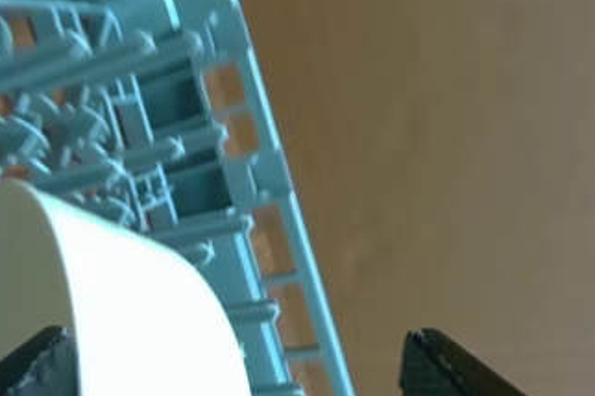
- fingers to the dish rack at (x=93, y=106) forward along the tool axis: 24 cm
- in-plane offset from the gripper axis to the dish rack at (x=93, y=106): left 8 cm / down 5 cm
